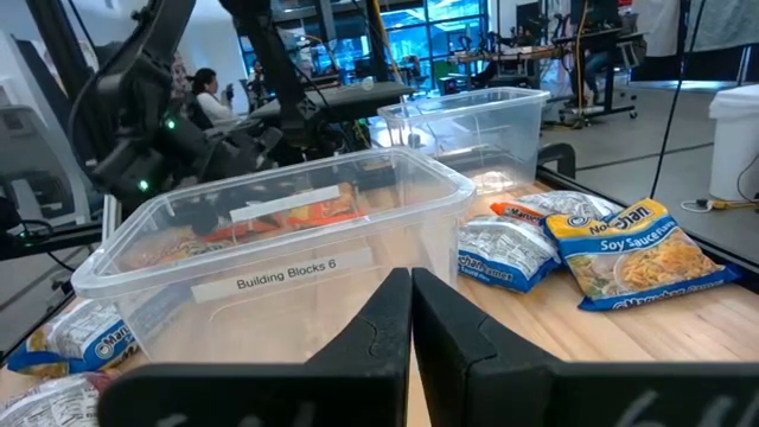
I need the approach-axis distance from the fingertips to the blue noodle packet at pixel (633, 259). I need it in cm.
=> 22.9 centimeters.
How far should you strafe to line up with the blue noodle packet at pixel (633, 259)? I need it in cm.
=> 23.3 centimeters to the right.
